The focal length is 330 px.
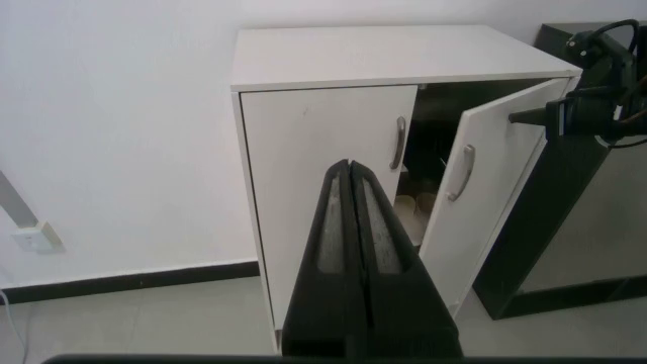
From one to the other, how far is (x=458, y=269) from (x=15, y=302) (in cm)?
124.1

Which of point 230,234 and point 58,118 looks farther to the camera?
point 230,234

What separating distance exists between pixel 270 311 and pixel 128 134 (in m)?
0.504

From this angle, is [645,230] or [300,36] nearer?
[300,36]

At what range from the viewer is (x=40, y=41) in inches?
23.14

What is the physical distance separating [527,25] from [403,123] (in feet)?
1.542

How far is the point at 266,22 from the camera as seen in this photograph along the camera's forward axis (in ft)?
2.084

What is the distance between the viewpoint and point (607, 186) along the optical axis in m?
0.655

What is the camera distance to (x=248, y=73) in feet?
1.524

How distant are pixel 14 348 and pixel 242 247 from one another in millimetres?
650

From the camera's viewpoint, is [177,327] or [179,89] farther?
[177,327]

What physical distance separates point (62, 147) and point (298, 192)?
560 millimetres

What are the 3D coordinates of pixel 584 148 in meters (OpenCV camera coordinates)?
(0.525, -0.076, 0.656)

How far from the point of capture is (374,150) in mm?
541

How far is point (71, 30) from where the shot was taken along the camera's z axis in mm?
585

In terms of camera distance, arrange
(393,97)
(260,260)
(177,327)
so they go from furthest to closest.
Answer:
(177,327) > (260,260) > (393,97)

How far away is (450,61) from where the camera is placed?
0.530 meters

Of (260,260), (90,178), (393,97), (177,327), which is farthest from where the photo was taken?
(177,327)

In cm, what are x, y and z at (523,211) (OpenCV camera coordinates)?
(50.5, 6.5, 82.8)

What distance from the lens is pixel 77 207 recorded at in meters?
0.811

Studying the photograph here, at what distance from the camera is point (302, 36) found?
606 millimetres

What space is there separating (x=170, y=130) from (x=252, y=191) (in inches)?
13.10

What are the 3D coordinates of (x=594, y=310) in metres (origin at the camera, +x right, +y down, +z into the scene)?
(0.884, 0.408, 1.061)
